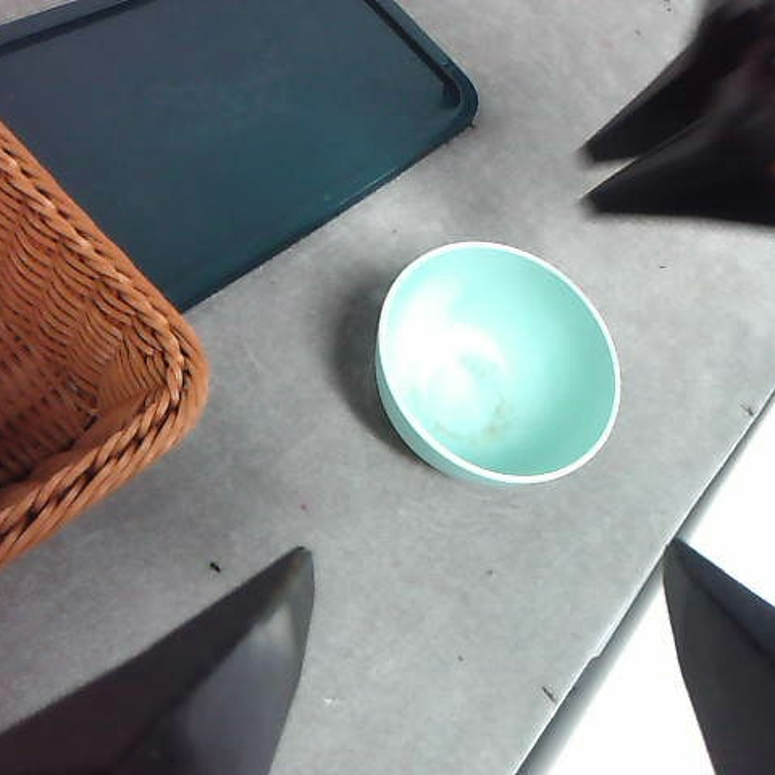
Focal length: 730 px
Are your fingers closer to the teal-green bowl at (496, 356) or the basket at (83, 367)?
Answer: basket
